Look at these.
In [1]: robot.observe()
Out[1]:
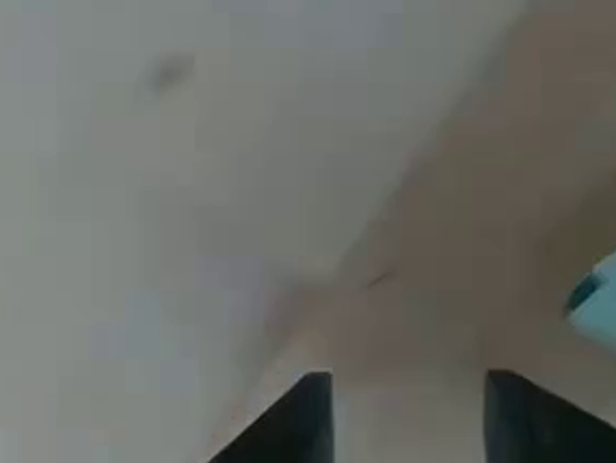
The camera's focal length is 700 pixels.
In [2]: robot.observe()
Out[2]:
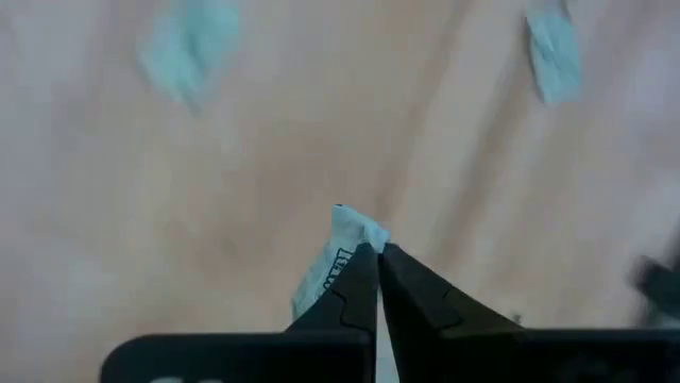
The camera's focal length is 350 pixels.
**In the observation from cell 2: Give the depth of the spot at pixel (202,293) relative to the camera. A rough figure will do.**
214mm

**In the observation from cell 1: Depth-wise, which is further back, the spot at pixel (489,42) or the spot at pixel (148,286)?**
The spot at pixel (148,286)

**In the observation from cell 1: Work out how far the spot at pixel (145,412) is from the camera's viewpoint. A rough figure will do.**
124mm

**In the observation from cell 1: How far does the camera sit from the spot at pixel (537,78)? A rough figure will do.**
91mm

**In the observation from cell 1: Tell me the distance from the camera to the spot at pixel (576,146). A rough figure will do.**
93mm

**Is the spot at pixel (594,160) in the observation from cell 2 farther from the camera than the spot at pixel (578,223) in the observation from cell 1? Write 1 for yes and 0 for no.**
1

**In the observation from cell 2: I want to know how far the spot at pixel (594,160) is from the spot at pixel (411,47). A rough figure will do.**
148mm

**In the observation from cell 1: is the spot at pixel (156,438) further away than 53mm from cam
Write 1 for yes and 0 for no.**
1

